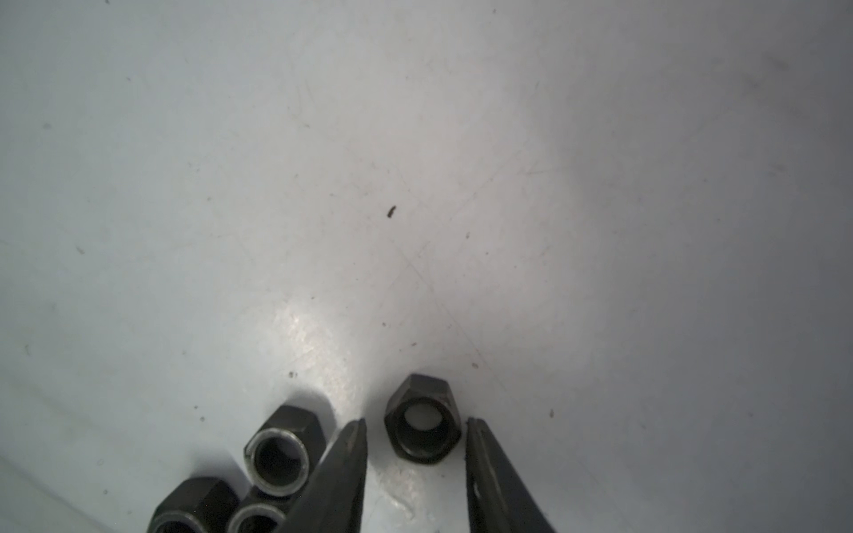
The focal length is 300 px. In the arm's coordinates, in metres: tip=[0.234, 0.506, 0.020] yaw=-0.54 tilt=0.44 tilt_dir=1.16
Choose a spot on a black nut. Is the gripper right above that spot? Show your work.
Black nut: at (424, 434)
Spot straight below the gripper: (419, 436)
Gap right in the image ≈ 0.002 m
Gap up in the image ≈ 0.002 m
Image right, in the arm's axes = (cos(yaw), sin(yaw)) = (cos(-0.54), sin(-0.54)) = (0.858, -0.514)
Image up, in the arm's axes = (-sin(yaw), cos(yaw)) = (0.514, 0.858)
Move = gap right * image right + gap up * image up = 0.002 * (0.858, -0.514) + 0.002 * (0.514, 0.858) = (0.003, 0.001) m
Target = tip + move = (0.234, 0.506) + (0.003, 0.001) = (0.237, 0.507) m
Length of the move = sqrt(0.003^2 + 0.001^2) = 0.003 m
Lined up (within 0.02 m)? 0.003 < 0.02, so yes
